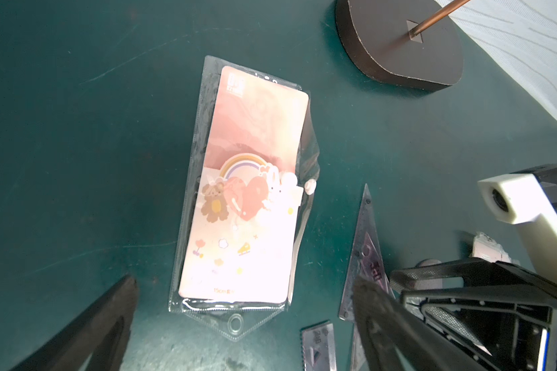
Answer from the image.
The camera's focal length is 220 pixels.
Query: Up-down offset from the TCP line to the ruler at 319,343, per the wrist camera?
(A) up 4.2 inches
(B) down 4.2 inches
Result: B
Query: Is the target, the ruler at 319,343, left or right of where the fingers are?
(A) left
(B) right
Result: B
Query: how much further forward from fingertips to the ruler at 319,343
(A) 0.8 inches
(B) 2.4 inches
(C) 1.4 inches
(D) 4.3 inches
Result: C
